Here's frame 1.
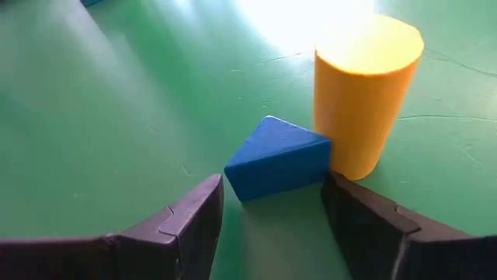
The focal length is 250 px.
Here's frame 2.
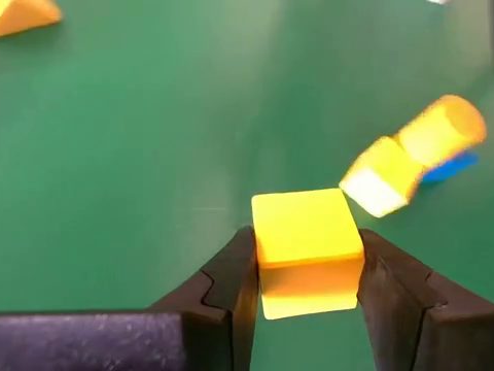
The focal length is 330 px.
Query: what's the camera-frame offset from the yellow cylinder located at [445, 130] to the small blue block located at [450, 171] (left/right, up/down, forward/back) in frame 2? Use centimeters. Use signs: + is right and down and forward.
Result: +2.8, +1.9, +4.8
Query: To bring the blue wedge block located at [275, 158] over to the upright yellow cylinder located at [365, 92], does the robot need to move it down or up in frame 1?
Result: up
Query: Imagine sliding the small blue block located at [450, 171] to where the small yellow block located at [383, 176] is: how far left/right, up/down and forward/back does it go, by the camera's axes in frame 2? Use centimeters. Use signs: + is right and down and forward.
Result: -5.8, +0.5, -4.1
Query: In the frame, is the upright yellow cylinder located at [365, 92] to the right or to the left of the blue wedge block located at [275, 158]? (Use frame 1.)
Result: right
